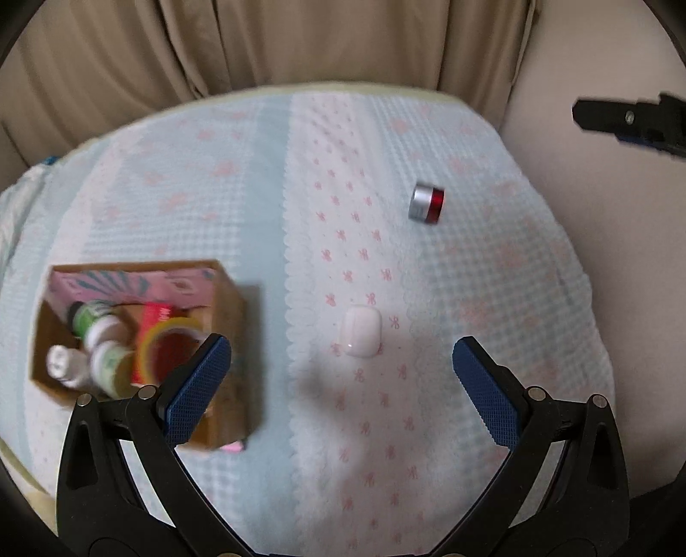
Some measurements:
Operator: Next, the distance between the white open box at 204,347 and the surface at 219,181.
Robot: I don't see a white open box.
Operator: Work out which of the surface at 384,356 and the bed at 493,274 is closer to the camera.
Robot: the surface at 384,356
Operator: What's the depth to the surface at 271,339?
Robot: roughly 29.9 centimetres
Operator: Where in the image do you see the white case, and how far from the camera (in centimetres)?
Robot: 359,331, 30.5 centimetres
Operator: From where this photo was taken, how far away is the surface at 305,196?
Robot: roughly 40.3 centimetres
Operator: Find a cardboard box and give the pixel.
Robot: 227,300
